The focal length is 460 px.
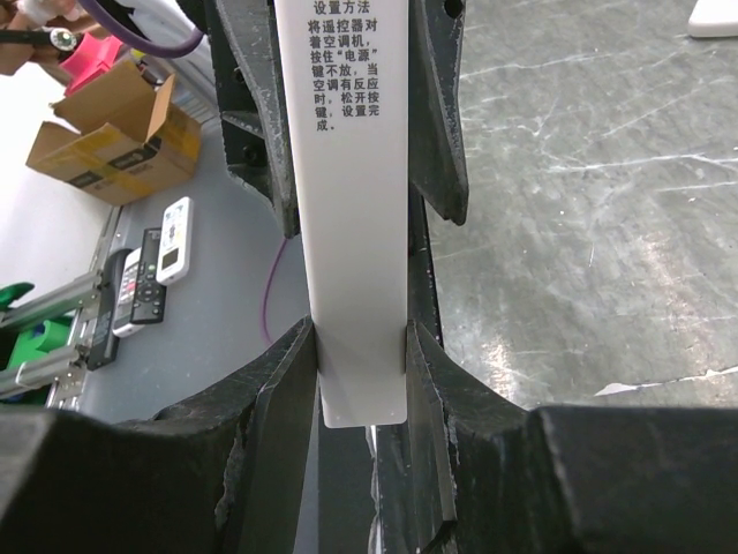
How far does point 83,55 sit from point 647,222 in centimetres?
130.5

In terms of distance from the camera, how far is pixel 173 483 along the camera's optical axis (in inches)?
2.06

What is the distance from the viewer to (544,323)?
342 millimetres

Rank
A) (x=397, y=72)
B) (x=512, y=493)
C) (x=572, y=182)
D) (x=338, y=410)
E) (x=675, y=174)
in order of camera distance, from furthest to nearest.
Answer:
(x=572, y=182) → (x=675, y=174) → (x=338, y=410) → (x=397, y=72) → (x=512, y=493)

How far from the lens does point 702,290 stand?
300mm

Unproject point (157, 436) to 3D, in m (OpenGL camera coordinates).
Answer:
(-0.022, -0.016, -0.045)

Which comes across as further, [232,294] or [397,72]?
[232,294]

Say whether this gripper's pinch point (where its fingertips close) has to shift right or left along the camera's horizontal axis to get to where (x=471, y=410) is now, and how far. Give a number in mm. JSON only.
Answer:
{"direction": "right", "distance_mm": 21}

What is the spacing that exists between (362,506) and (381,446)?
4.5 cm

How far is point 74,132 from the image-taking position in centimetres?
75.8

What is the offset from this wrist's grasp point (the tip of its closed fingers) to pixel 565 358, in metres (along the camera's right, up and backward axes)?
(0.140, -0.042, -0.174)

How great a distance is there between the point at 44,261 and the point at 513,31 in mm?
894

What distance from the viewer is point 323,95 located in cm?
10.5

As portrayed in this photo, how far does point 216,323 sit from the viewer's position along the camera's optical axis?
520 millimetres

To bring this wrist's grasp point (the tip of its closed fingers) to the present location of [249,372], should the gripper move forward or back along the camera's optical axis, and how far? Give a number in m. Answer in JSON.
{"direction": "back", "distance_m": 0.051}

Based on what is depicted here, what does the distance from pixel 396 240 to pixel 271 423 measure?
0.058 meters

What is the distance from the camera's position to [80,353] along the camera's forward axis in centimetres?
60.6

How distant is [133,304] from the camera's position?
583mm

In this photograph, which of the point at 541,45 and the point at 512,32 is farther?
the point at 512,32

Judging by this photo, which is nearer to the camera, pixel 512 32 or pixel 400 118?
pixel 400 118

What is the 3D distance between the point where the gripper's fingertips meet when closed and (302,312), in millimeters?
321

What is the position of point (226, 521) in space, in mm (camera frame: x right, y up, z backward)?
(-23, -37, -68)

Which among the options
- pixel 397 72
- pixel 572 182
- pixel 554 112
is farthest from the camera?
pixel 554 112

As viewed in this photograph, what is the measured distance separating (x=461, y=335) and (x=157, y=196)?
1.921ft

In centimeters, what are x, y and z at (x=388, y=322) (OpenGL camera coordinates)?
(0.3, -1.4, -13.7)

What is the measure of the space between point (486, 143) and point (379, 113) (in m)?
0.368

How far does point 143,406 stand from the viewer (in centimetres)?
52.0
